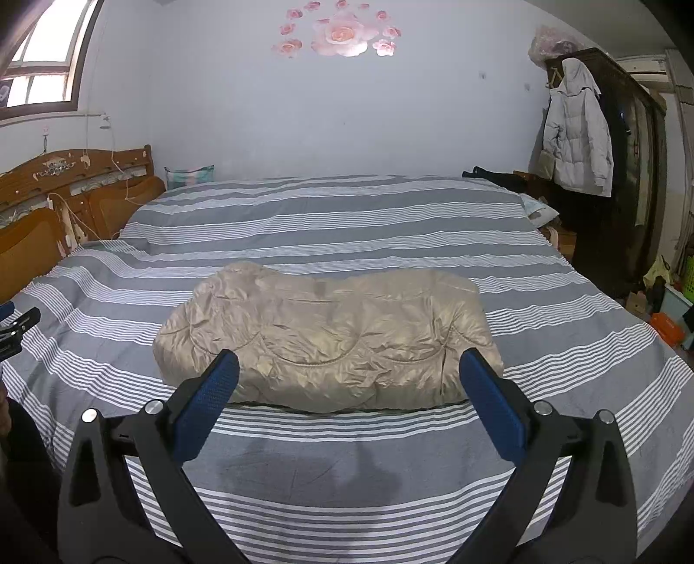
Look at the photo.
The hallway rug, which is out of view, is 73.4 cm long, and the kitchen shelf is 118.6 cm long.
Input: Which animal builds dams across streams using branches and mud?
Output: Beavers build dams across streams using branches and mud.
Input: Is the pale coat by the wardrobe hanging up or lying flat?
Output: The pale coat is hanging up.
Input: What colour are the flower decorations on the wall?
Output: The flower decorations are pink.
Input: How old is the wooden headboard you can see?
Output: I can't tell how old the headboard is from the photo.
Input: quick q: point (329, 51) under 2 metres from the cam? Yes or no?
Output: Yes.
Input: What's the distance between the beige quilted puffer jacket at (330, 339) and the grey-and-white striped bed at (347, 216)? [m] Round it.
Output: Looks like 0.86 metres.
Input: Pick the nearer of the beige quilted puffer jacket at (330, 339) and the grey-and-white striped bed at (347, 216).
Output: The beige quilted puffer jacket is the nearer one.
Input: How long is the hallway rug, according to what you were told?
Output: The hallway rug is 73.4 cm long.
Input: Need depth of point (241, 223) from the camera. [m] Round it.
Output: The camera is 1.11 metres from point (241, 223).
